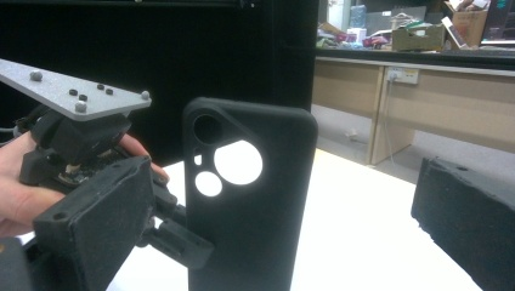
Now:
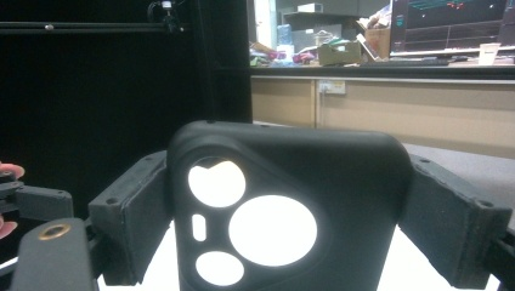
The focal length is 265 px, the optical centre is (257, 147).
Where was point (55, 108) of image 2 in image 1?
[137, 73]
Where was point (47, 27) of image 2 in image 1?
[137, 0]
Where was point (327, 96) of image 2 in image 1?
[395, 85]
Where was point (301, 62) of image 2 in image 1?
[372, 46]
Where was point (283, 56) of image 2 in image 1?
[353, 39]
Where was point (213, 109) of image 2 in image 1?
[273, 88]
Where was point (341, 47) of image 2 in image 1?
[421, 32]
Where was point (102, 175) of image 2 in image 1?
[168, 137]
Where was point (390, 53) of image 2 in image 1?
[482, 41]
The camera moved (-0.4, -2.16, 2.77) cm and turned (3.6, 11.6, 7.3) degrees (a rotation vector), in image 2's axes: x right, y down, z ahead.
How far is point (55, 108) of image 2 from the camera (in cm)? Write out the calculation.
Same point in image 1: (137, 73)
Lens distortion: small
Corrected for the turn = (137, 73) rotated by (-3.6, -11.6, -7.3) degrees = (58, 104)
Parallax in y = 104 - 108 = -4 px, too small to triangulate
Depth: about 98.1 cm
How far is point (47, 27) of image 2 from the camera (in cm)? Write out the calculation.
Same point in image 1: (137, 0)
Lens distortion: small
Corrected for the turn = (137, 0) rotated by (-3.6, -11.6, -7.3) degrees = (51, 25)
Parallax in x = 51 - 47 = 4 px, too small to triangulate
Depth: about 91.7 cm
